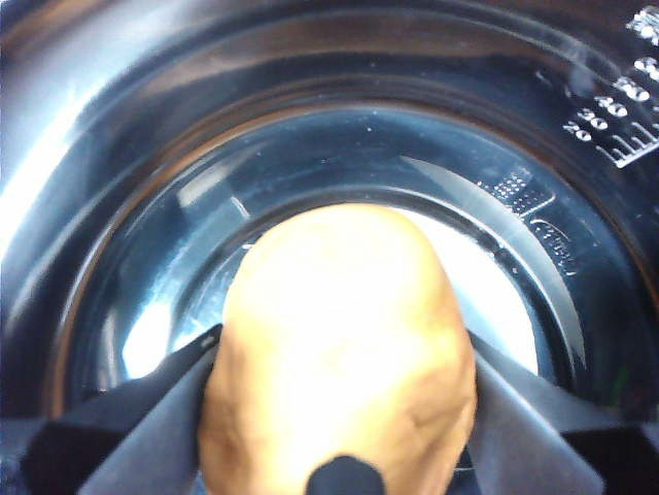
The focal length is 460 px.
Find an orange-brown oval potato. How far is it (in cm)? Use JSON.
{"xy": [346, 355], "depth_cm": 8.2}
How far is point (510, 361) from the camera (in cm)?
10.7
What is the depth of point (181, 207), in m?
0.157
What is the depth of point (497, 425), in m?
0.103
